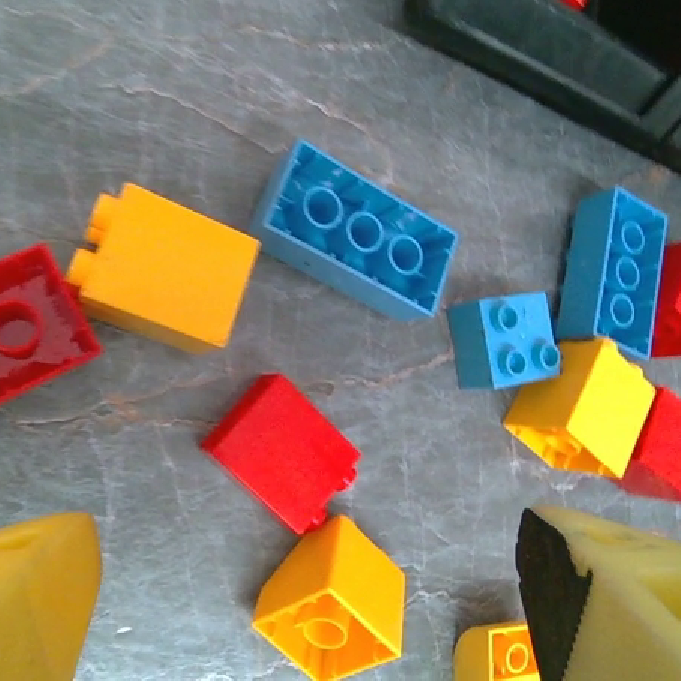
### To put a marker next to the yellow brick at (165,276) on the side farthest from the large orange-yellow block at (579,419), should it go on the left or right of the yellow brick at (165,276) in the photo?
Left

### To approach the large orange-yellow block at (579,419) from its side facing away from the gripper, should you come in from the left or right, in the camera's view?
Right

